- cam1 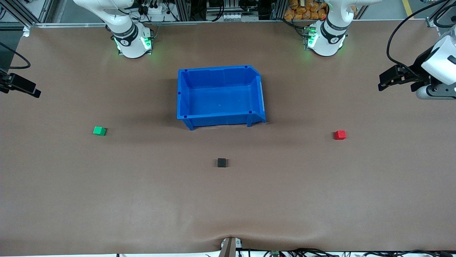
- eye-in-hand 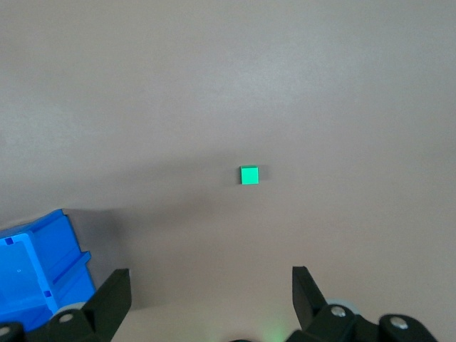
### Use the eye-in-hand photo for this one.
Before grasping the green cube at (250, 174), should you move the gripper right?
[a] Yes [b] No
[a]

